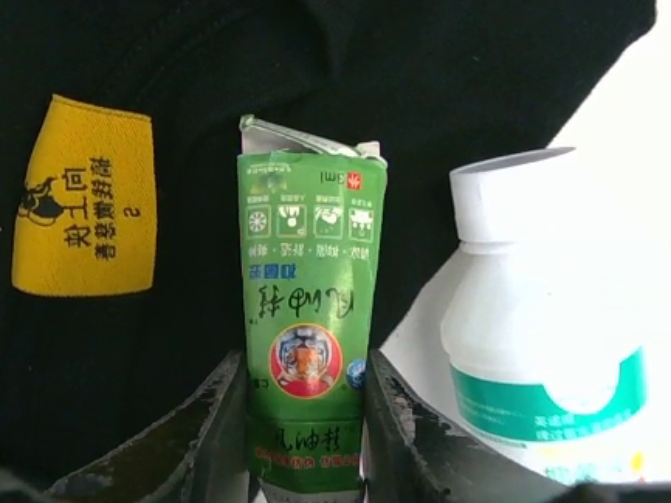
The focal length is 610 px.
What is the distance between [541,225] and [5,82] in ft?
0.374

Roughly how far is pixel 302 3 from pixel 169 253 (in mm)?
64

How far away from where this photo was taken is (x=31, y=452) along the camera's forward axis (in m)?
0.150

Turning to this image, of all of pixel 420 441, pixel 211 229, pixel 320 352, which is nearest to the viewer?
pixel 420 441

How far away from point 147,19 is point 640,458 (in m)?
0.144

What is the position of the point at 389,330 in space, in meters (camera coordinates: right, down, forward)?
(0.014, 0.021, 0.160)

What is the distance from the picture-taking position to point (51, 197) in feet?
0.414

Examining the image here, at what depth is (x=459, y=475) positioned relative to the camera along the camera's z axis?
0.075 m

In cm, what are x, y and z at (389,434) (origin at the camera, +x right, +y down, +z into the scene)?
(0.8, 2.8, 9.2)

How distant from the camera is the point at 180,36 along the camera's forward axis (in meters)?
0.132

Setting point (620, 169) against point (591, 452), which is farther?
point (620, 169)

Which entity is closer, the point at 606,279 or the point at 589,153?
the point at 606,279

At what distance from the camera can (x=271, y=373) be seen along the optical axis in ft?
0.409

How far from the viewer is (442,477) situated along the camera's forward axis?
2.91 inches

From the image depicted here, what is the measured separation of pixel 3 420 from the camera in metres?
0.146

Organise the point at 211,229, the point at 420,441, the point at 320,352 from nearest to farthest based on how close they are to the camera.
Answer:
1. the point at 420,441
2. the point at 320,352
3. the point at 211,229

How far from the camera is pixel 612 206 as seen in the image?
0.535 ft

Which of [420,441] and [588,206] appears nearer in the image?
[420,441]

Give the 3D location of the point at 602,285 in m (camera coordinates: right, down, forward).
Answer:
(0.058, 0.007, 0.132)

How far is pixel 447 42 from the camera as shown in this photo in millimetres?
143

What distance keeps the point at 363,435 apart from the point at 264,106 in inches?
3.03

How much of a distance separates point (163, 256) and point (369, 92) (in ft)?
0.205

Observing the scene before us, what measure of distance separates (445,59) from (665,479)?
0.138 metres
